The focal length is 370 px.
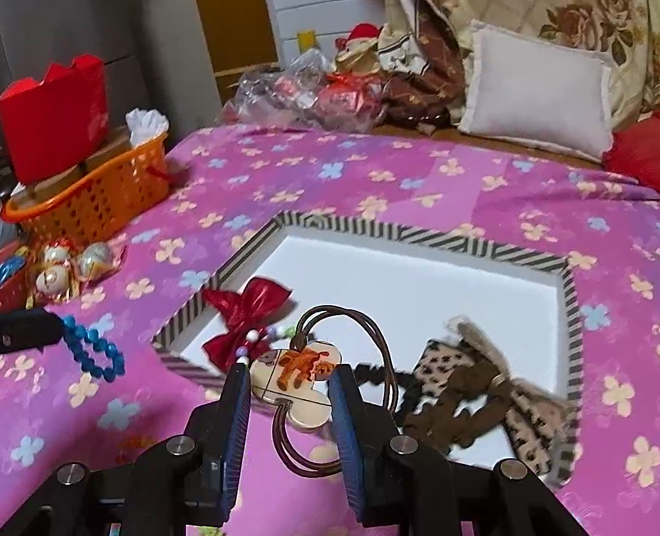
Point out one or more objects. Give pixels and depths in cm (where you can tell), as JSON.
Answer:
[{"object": "leopard-print bow", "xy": [476, 390], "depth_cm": 23.0}, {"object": "tray", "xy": [427, 239], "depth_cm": 37.1}, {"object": "cream clover charm", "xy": [295, 376]}, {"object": "blue bead bracelet", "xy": [95, 349]}]

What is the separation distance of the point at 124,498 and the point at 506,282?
36.3 centimetres

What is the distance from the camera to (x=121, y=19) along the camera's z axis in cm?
104.4

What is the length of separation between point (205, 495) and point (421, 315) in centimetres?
28.2

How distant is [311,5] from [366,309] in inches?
46.33

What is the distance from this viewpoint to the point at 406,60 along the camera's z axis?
87.2 cm

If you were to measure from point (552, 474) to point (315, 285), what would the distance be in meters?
0.278

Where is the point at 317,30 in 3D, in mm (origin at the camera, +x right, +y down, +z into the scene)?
(-18, -826, 1083)

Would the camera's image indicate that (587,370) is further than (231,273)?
No

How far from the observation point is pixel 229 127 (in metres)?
0.965

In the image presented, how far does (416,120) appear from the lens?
33.90 inches

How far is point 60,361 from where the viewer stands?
0.313 metres

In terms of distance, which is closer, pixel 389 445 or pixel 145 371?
pixel 389 445

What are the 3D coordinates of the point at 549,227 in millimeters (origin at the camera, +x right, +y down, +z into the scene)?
(294, -56, 422)

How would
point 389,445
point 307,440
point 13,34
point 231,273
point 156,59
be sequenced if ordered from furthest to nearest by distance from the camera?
point 156,59 > point 13,34 > point 231,273 > point 307,440 > point 389,445

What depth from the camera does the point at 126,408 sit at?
266 mm

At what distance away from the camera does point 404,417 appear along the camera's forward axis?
0.231 m

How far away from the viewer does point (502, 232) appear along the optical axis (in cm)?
41.9
